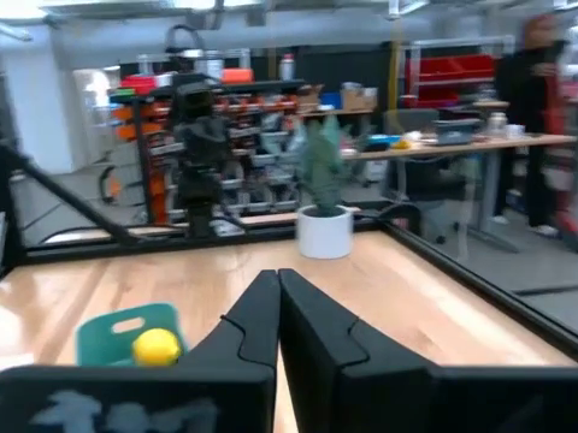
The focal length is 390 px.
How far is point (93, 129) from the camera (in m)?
4.95
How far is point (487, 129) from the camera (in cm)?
260.4
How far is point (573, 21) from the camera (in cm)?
291.1
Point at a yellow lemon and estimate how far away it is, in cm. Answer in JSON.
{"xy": [157, 350], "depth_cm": 39.3}
